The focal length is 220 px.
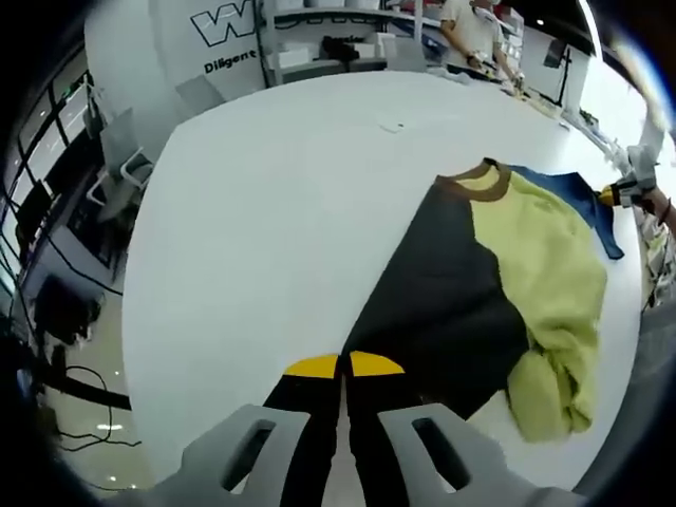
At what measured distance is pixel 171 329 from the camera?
6.06 inches

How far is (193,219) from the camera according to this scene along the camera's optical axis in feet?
0.765

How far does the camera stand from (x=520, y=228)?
7.35 inches

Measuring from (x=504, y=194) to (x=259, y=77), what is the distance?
2432 millimetres

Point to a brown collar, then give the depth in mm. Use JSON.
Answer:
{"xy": [470, 182], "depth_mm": 239}

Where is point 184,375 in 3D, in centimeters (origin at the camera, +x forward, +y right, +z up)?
(13.1, -13.3, -10.2)

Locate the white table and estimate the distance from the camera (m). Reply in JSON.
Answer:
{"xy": [275, 211], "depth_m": 0.227}

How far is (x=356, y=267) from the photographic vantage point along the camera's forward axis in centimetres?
18.4

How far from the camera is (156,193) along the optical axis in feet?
0.933

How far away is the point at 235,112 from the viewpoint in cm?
48.2

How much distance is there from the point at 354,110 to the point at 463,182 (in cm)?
28.9

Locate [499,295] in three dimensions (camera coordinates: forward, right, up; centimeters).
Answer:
(14.4, 12.3, -3.3)

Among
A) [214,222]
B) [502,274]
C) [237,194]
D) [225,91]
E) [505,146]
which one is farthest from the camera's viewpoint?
[225,91]

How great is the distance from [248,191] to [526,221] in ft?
1.100

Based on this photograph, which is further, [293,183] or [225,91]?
[225,91]

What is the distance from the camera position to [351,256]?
0.191m

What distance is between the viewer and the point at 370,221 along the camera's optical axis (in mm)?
213

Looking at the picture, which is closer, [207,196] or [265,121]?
[207,196]
